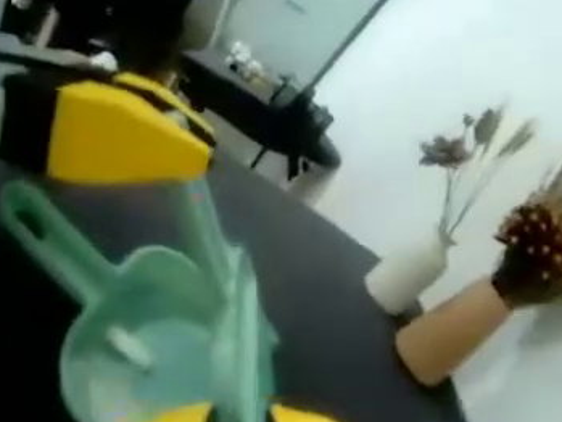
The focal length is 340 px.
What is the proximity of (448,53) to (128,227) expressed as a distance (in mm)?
1137

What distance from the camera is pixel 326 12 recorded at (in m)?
2.018

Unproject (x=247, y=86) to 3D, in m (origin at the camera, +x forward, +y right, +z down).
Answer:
(1.160, -0.113, -0.453)

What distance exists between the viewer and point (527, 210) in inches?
11.76

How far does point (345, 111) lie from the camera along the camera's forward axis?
1.490 metres

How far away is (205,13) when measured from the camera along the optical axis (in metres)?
1.996

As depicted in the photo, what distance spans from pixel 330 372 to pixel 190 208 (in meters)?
0.214

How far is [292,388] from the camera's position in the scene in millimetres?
221

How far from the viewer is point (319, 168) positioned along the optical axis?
1375mm

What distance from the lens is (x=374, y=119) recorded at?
1.192 m

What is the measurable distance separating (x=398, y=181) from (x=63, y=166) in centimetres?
87.7

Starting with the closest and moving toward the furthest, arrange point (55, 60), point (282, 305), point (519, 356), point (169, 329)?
1. point (55, 60)
2. point (169, 329)
3. point (282, 305)
4. point (519, 356)

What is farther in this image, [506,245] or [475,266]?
[475,266]

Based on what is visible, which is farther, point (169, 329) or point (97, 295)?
point (169, 329)

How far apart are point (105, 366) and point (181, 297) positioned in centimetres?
7.5

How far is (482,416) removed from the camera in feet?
1.124

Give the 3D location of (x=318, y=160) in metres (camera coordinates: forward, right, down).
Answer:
(1.210, 0.135, -0.184)

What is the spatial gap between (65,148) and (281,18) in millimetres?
2356

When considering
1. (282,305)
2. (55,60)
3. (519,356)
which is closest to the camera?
(55,60)

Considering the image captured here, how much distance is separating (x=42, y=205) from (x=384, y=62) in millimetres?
1555

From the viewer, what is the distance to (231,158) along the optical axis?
19.74 inches

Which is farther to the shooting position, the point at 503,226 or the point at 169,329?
the point at 503,226

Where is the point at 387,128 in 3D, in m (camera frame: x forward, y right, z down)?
(1.072, 0.358, -0.281)
